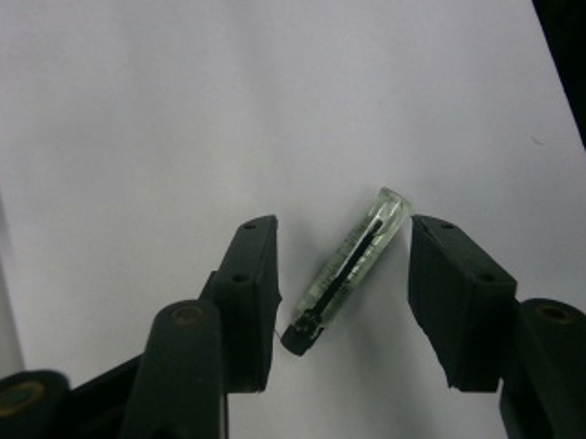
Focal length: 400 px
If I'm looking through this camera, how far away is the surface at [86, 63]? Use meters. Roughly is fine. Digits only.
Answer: 0.13
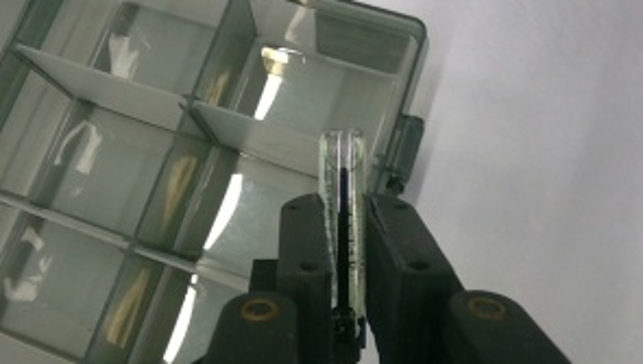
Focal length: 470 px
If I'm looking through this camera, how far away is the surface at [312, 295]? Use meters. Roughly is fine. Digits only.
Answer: 0.07
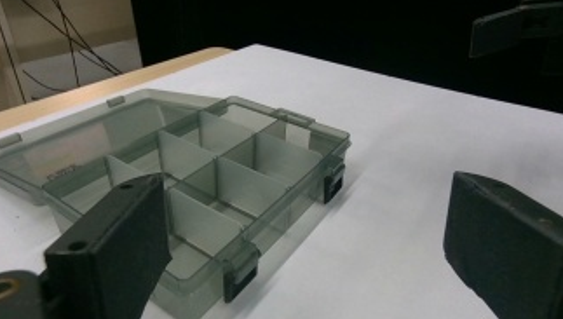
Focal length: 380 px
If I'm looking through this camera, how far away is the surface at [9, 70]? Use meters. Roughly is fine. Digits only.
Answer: 1.45
